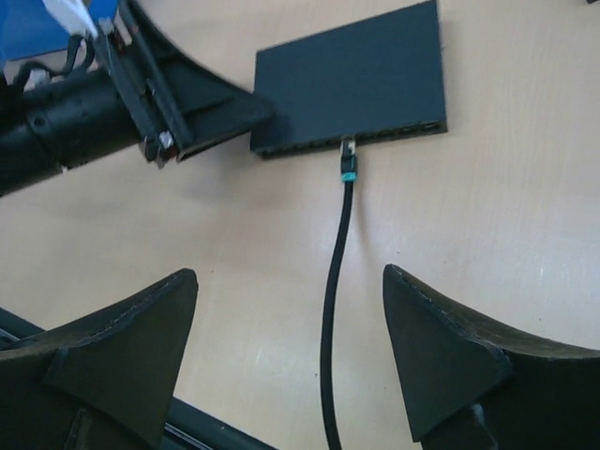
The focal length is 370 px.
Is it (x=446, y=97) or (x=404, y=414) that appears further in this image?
(x=446, y=97)

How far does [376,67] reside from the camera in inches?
11.10

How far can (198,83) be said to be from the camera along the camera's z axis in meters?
0.257

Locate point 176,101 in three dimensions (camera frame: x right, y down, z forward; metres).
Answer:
(-0.084, -0.085, 0.248)

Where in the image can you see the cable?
(330,319)

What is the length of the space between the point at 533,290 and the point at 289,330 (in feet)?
0.567

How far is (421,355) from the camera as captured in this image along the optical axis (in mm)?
104

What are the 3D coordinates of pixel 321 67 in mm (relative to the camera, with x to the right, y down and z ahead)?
(16, -131, 303)

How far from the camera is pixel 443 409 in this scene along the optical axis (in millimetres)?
88

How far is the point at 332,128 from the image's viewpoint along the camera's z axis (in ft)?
0.942

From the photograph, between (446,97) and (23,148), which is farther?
(446,97)

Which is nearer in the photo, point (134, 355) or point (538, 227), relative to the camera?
point (134, 355)

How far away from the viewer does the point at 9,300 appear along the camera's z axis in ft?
1.485

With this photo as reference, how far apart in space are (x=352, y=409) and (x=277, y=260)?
12.7 centimetres

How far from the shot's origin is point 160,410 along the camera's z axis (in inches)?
4.42

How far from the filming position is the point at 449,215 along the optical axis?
262 mm

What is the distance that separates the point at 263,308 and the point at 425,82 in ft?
0.697

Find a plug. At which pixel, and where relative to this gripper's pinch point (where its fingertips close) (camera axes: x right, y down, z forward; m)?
(347, 159), offset (0.040, -0.072, 0.139)

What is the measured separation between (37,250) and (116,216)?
0.446 feet
